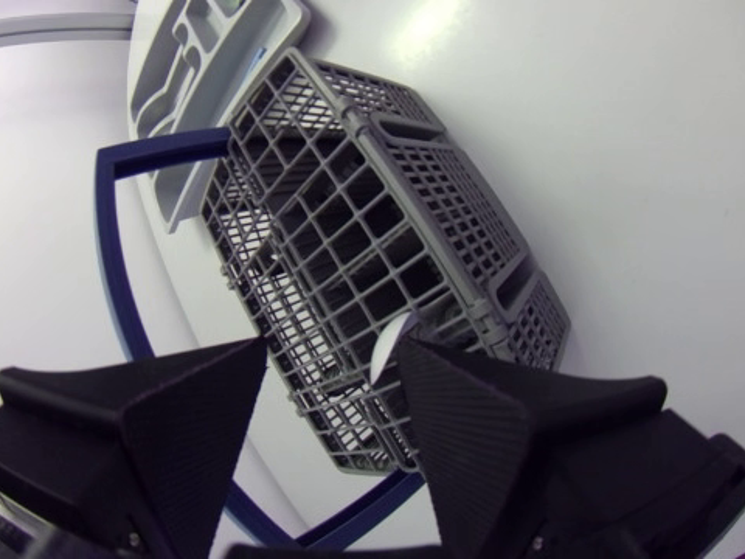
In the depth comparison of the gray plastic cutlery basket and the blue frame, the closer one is the blue frame.
